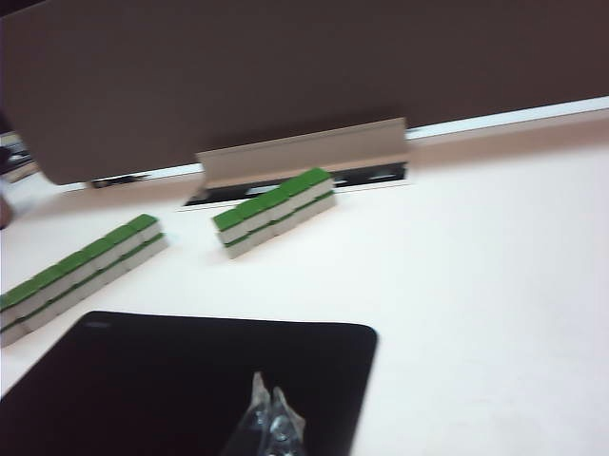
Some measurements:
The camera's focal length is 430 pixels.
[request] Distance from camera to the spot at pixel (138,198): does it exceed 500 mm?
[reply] Yes
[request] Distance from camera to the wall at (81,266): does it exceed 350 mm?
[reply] Yes
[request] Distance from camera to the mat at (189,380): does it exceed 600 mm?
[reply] No
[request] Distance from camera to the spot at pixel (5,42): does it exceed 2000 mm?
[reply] No
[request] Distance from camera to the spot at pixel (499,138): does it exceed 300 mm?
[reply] Yes
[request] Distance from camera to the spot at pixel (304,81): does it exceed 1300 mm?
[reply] No
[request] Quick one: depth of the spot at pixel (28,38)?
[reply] 737 mm
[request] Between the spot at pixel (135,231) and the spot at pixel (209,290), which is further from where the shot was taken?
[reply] The spot at pixel (135,231)
